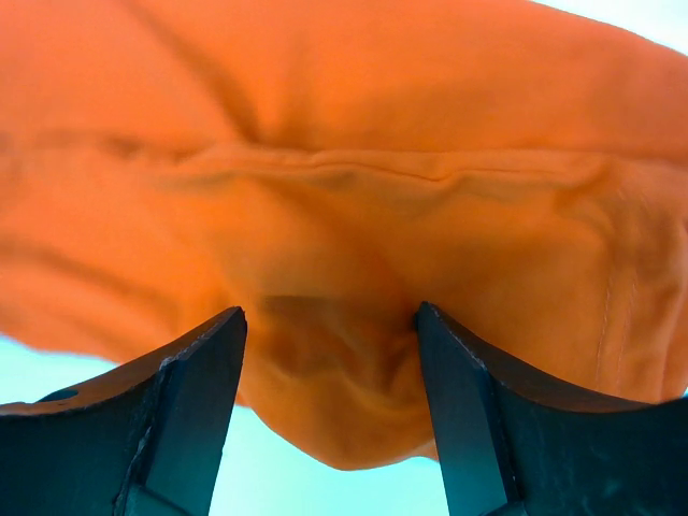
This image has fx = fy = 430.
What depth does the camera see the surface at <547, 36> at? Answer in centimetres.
12.1 centimetres.

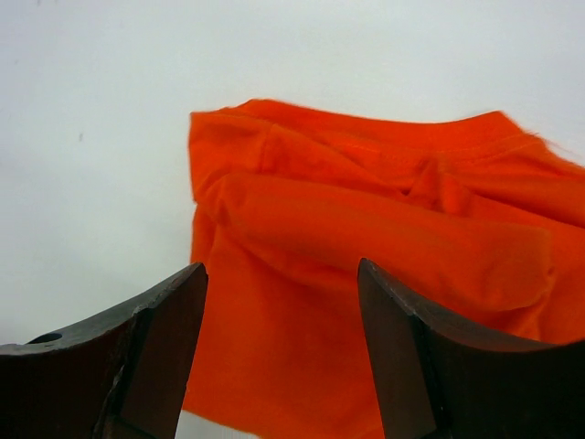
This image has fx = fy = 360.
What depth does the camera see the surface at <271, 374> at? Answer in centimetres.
21.6 centimetres.

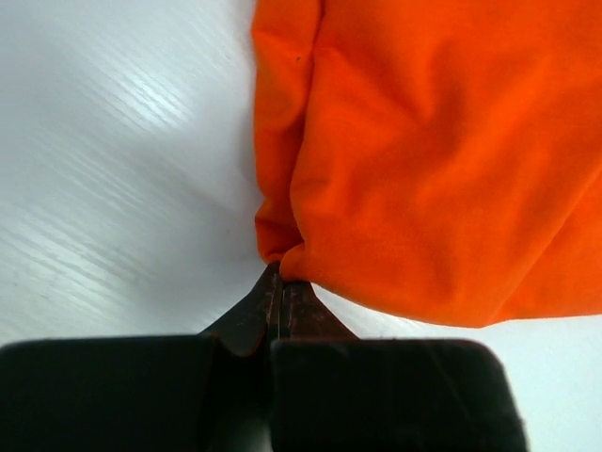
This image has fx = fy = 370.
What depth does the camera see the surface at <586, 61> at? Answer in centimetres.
14.7 centimetres.

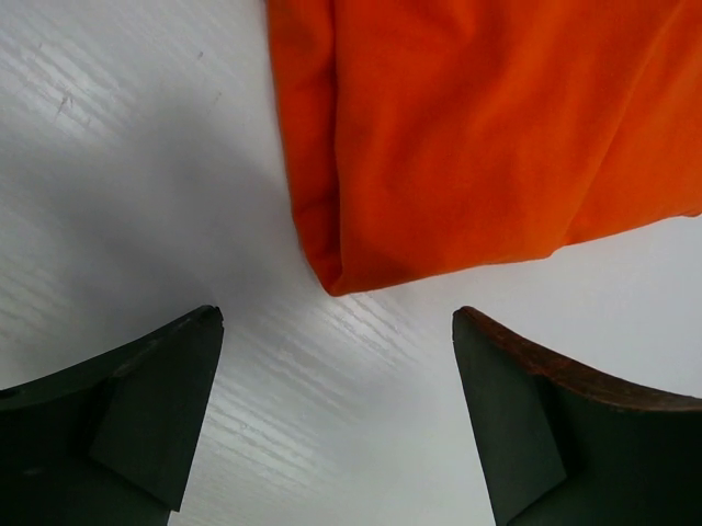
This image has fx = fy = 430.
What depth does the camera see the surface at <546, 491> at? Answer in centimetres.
8.0 centimetres.

